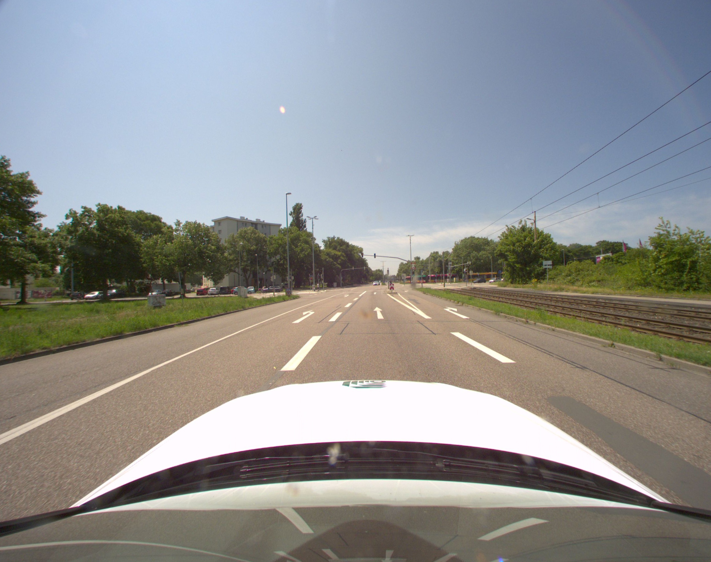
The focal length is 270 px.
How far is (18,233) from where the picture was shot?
118ft

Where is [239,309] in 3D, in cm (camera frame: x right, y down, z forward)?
(-802, 197, 1770)

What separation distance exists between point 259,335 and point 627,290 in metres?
30.0

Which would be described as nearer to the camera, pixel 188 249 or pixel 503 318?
pixel 503 318

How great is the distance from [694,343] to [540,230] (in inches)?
1659

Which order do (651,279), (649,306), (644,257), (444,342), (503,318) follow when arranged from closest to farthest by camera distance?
(444,342), (503,318), (649,306), (651,279), (644,257)

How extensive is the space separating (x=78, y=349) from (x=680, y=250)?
33101 millimetres

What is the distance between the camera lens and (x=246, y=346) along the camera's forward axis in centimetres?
686

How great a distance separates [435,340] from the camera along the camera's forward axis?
22.4ft

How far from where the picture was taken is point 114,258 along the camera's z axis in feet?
121

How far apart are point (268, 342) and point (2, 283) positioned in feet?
135

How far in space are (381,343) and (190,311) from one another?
1346cm

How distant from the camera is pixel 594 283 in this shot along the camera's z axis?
26.3m

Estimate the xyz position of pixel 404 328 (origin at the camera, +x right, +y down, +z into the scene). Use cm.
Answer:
(141, 157, 856)

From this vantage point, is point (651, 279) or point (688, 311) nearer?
point (688, 311)

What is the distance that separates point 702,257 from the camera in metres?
17.8

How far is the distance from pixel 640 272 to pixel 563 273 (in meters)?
11.5

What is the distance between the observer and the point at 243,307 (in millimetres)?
18331

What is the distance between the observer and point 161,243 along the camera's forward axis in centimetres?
3621

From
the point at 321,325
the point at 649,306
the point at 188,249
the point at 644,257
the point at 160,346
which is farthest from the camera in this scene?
the point at 188,249

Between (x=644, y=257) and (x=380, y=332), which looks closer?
(x=380, y=332)

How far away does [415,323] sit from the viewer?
9.54 meters

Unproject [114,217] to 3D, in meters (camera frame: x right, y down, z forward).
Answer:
(-33.78, -8.34, 36.52)
